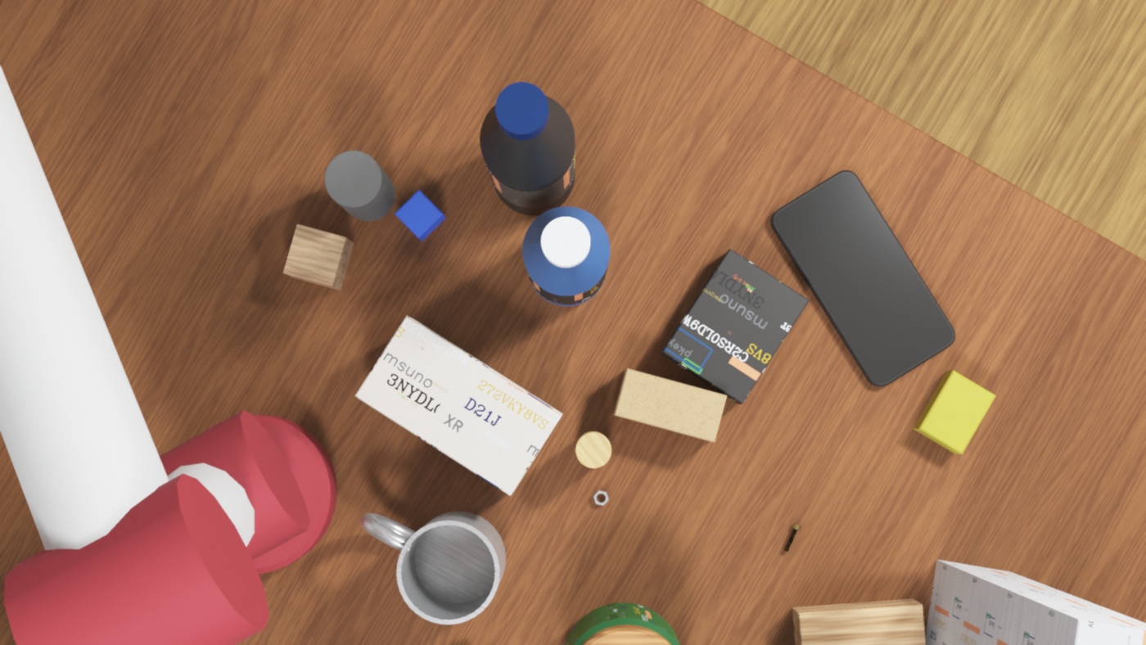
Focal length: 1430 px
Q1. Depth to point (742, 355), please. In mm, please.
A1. Approximately 1000 millimeters.

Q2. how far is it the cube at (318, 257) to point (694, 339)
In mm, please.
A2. Approximately 269 millimeters.

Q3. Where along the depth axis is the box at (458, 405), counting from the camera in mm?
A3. Approximately 950 millimeters.

